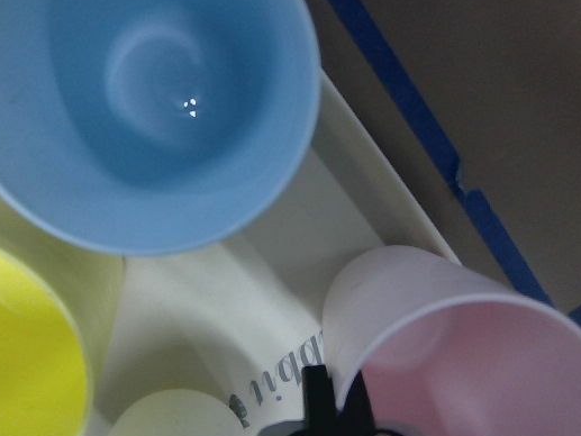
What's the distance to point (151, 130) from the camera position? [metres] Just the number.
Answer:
0.189
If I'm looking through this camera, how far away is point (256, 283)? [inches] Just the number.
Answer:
8.3
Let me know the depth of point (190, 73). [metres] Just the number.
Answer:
0.186
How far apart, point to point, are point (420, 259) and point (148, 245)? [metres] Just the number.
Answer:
0.096
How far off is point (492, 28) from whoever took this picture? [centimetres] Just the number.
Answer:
19.6
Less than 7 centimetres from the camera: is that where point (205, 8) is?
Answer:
no
